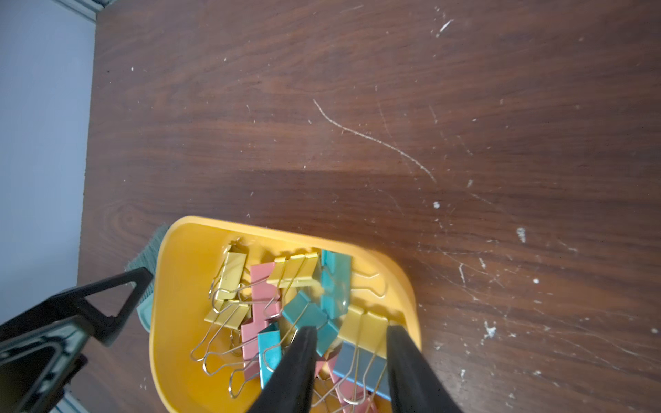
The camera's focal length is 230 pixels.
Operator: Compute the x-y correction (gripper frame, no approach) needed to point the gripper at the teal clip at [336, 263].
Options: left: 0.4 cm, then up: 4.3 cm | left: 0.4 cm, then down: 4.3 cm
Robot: left: 0.4 cm, then down: 4.3 cm
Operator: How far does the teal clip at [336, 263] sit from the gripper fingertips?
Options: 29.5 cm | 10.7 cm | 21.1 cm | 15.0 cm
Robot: 10.7 cm
